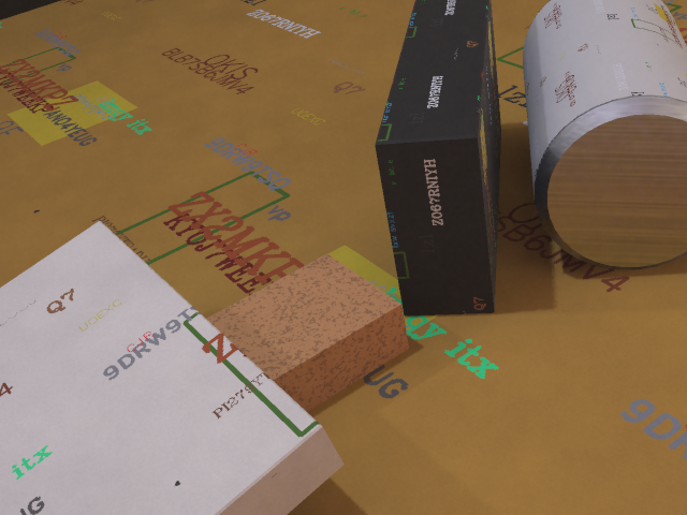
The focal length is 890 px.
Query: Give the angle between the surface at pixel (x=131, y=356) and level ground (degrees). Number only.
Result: 11
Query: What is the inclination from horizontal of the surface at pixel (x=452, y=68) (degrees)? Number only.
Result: 0
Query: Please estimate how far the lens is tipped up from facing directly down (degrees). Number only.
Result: 56
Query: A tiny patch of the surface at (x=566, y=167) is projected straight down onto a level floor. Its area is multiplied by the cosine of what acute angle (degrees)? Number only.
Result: 90
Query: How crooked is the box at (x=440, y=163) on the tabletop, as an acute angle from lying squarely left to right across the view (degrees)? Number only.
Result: 81
